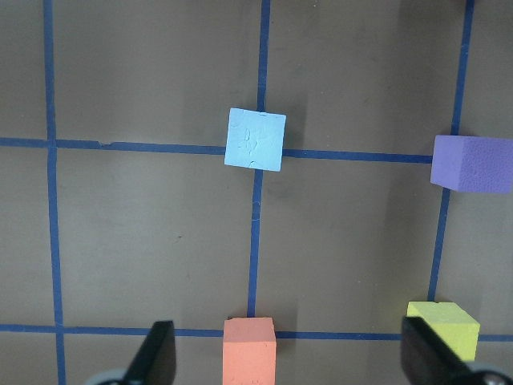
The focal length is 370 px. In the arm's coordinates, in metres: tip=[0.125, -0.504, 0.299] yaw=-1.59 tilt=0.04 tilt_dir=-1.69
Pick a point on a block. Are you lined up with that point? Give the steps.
Block: at (255, 132)
Where the gripper would land: (257, 211)
Error right in the picture ≈ -0.003 m
Error up in the picture ≈ 0.094 m
Picture right, in the arm's axes = (cos(yaw), sin(yaw)) = (cos(-1.59), sin(-1.59)) = (-0.019, -1.000)
Picture up, in the arm's axes = (-sin(yaw), cos(yaw)) = (1.000, -0.019)
Move = error right × picture right + error up × picture up = -0.003 × (-0.019, -1.000) + 0.094 × (1.000, -0.019) = (0.094, 0.001) m
New position = tip + move = (0.125, -0.504) + (0.094, 0.001) = (0.219, -0.503) m
Length of the move = √(0.094² + 0.001²) = 0.094 m
Lined up (within 0.02 m)? 0.094 ≥ 0.02, so no
